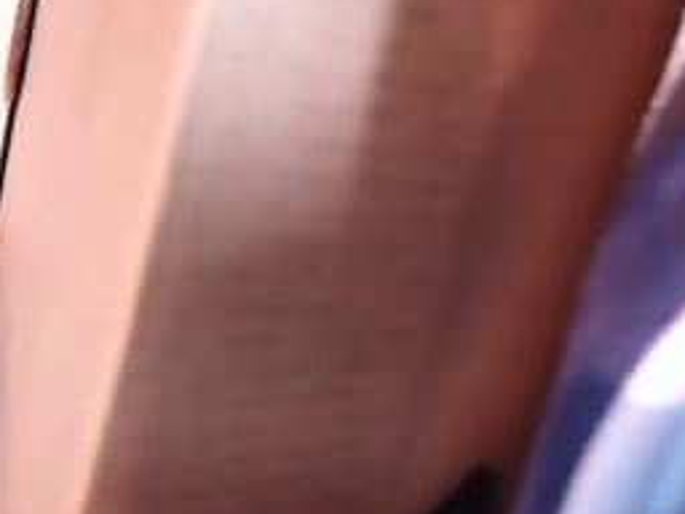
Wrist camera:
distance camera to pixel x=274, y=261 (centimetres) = 10.6
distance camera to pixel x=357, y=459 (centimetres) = 12.1
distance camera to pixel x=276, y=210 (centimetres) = 10.5
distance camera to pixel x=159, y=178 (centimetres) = 10.1
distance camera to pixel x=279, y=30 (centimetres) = 9.9
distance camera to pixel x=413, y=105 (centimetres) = 10.5
